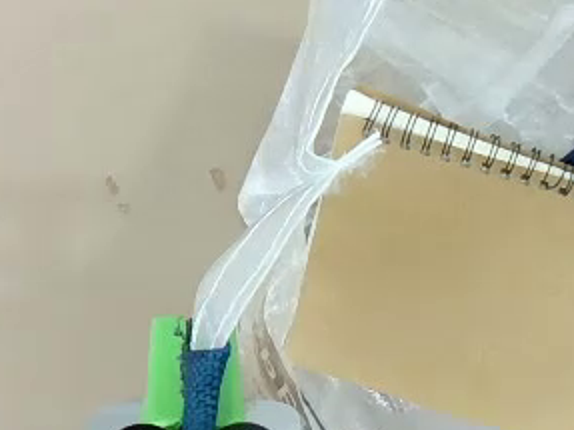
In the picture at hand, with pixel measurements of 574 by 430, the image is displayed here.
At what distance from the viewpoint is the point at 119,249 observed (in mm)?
385

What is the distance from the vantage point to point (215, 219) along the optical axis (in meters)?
0.390

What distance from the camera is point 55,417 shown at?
0.381 metres

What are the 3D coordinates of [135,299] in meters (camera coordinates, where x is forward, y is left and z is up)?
(0.386, 0.081, -0.046)

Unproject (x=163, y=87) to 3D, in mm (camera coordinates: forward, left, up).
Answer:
(388, 67, 70)

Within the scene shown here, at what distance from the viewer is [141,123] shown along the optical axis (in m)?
0.387

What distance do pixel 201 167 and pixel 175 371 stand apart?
26.8cm

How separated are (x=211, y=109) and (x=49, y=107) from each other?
90 millimetres

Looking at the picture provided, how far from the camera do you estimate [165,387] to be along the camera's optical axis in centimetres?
12.5

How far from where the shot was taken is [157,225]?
38.7 cm

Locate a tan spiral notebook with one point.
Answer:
[531, 291]

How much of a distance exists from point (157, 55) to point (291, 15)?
0.257 ft

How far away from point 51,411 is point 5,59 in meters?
0.201

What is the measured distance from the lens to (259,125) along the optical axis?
1.293 ft

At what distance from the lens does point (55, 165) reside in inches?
15.05
